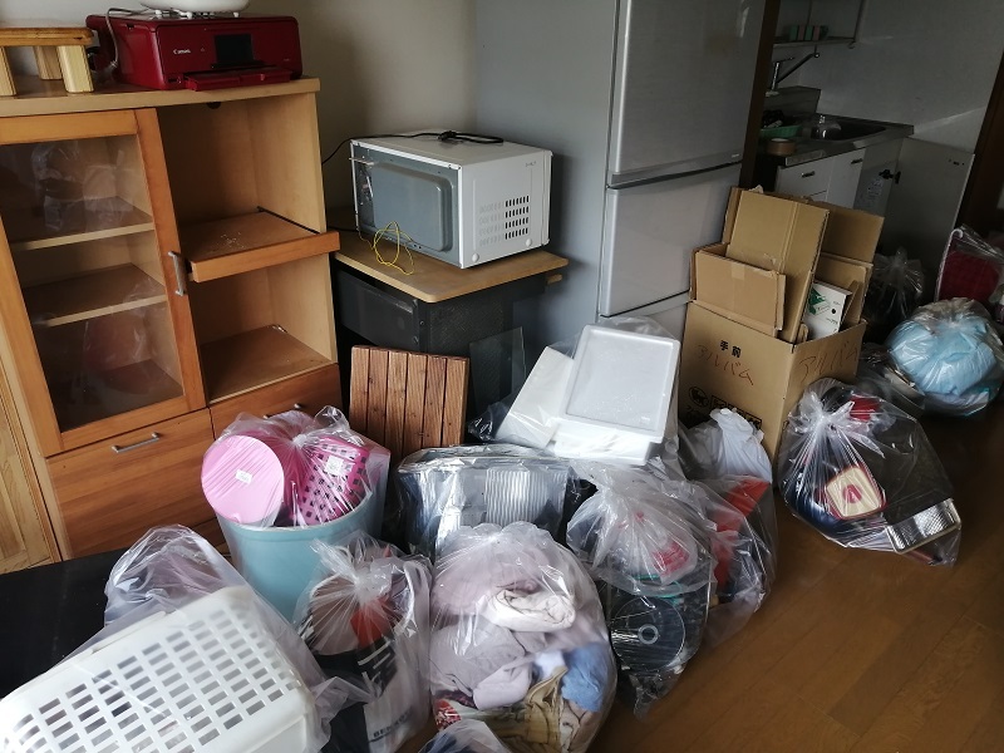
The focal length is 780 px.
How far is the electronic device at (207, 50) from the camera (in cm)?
199.3
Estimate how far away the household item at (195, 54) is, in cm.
199.3
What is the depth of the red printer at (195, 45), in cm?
199.3
